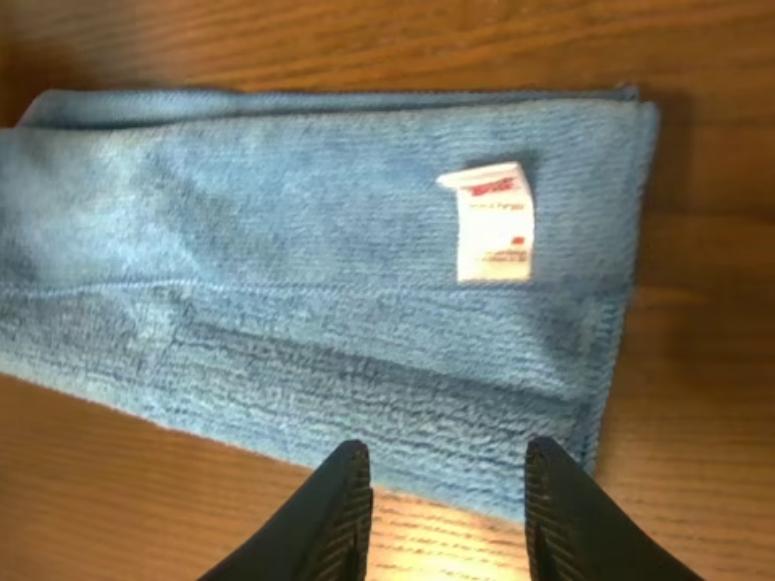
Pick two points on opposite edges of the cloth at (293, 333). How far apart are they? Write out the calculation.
True size ≈ 12.8 cm
Edge pixels: (293, 94), (293, 462)
Size in pixels = 462 − 94 = 368 px
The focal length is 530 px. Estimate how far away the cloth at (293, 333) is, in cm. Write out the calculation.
Depth = focal length × true size ÷ size in pixels = 530 × 12.8 ÷ 368 = 18.4 cm
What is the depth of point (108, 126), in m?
0.210
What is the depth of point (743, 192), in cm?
13.7
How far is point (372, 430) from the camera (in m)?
0.151
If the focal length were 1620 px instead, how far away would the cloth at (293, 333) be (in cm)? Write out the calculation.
Depth = focal length × true size ÷ size in pixels = 1620 × 12.8 ÷ 368 = 56.3 cm
